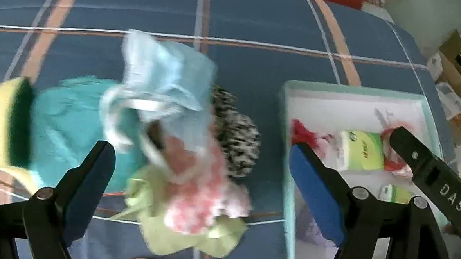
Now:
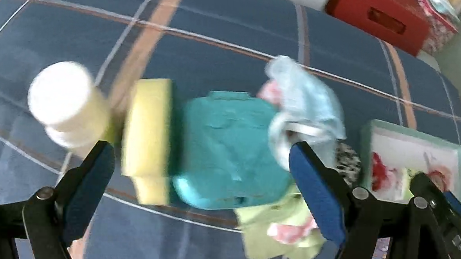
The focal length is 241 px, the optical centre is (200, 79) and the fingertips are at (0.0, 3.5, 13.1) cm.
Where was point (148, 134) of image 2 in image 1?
out of view
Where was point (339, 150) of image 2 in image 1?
[232, 124]
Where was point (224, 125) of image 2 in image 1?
[61, 112]
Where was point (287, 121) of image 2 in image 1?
[120, 98]
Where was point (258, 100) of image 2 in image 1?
[105, 82]
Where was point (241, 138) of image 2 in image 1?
[77, 122]
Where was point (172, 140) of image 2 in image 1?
[12, 132]
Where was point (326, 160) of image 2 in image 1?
[192, 138]
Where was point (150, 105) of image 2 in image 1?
out of view
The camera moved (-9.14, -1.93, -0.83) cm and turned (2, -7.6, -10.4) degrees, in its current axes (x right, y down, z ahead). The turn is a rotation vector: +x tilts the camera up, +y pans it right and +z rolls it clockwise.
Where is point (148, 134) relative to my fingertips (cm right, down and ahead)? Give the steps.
In image 1: out of view, so can't triangulate
Depth ≈ 13.6 cm
Right of the camera = (x − centre x) × depth ÷ focal length = (148 − 200) × 13.6 ÷ 241 = -2.9 cm
Down from the camera = (y − centre y) × depth ÷ focal length = (134 − 79) × 13.6 ÷ 241 = 3.1 cm
From the fingertips = (right, down, depth) − fingertips = (-2.9, 3.1, 13.6) − (0.0, 3.5, 13.1) = (-2.9, -0.4, 0.5) cm
Would closing now pinch that exact spot? maybe
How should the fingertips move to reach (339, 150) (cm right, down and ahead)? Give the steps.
In image 1: (232, 124)
Lens distortion: too large to triangulate
Depth ≈ 20.2 cm
Right of the camera ≈ 13.8 cm
Down from the camera ≈ 7.1 cm
From the fingertips = (right, down, depth) − fingertips = (13.8, 7.1, 20.2) − (0.0, 3.5, 13.1) = (13.8, 3.6, 7.1) cm
Would closing now pinch that exact spot? no
